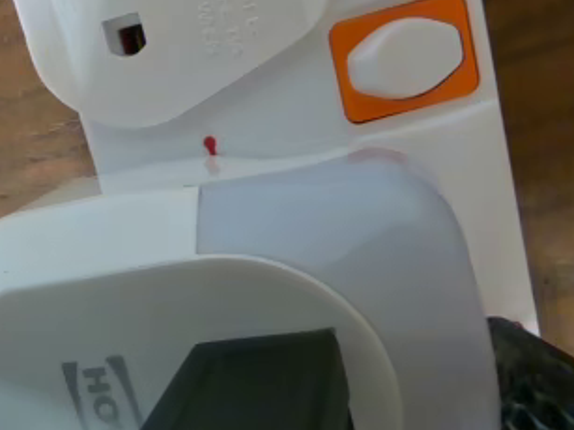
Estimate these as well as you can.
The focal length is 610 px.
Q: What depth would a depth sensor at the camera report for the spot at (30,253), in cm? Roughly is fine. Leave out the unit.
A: 7
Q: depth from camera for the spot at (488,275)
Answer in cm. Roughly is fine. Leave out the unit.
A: 10
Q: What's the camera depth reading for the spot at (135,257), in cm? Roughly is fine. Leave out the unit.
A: 7
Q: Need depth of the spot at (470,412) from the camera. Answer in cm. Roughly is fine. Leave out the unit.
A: 7
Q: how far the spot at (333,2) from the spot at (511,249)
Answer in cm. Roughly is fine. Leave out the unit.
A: 5
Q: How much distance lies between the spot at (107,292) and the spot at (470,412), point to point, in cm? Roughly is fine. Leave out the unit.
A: 4
